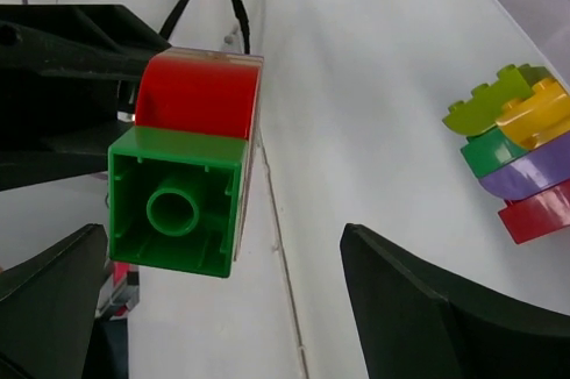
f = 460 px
1. Suppose the green lego at (175, 180) stays put and the green brick at (487, 151) is blown away from it. Would the green brick at (487, 151) drift to the right in the photo?
Yes.
2. Which direction should the green lego at (175, 180) be nudged, left or right, to bring it sideways toward the red lego at (565, 204) in the picture?
Right.
3. If two balls were rolled at equal speed straight from the camera, one to the purple lego at (565, 157) and one to the green lego at (175, 180), which object would be hit first, the green lego at (175, 180) or the purple lego at (565, 157)?
The green lego.
4. If a background remover erased everything farther away than the nearer of the green lego at (175, 180) and the purple lego at (565, 157), would the green lego at (175, 180) be erased?
No.
5. To centre the purple lego at (565, 157) by extending the frame, which side should I extend, right or left?
Right.
6. Which side of centre would the red lego at (565, 204) appear on in a copy of this photo wrongly mirrored left-to-right twice, right or left?
Right.
